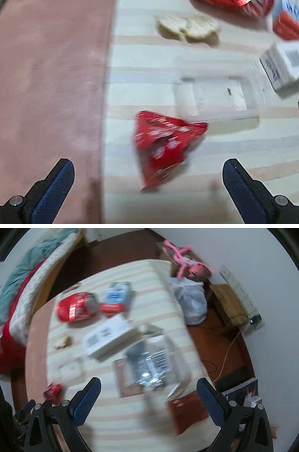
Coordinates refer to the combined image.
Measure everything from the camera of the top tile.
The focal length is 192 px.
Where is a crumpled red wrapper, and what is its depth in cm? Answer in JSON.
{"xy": [167, 144], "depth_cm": 13.7}
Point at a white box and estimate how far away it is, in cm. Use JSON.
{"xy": [293, 62], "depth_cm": 16.6}
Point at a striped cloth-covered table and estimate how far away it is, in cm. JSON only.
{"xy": [162, 222], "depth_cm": 14.3}
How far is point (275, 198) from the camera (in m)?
0.065
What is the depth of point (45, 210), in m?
0.070
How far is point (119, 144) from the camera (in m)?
0.163
